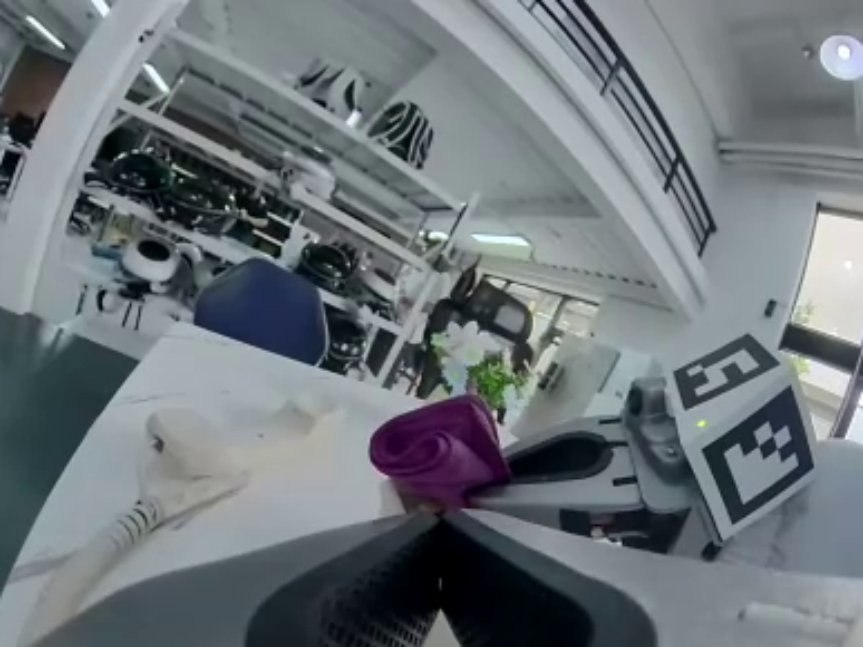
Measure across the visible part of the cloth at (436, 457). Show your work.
Physical size ~ 7.1 cm
Opposite edges: (390, 477), (497, 432)
Apparent size = sqrt((497 - 390)**2 + (477 - 432)**2) = 116 px
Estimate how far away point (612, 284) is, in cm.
432.7
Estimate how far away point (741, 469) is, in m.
0.111
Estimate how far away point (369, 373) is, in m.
2.137
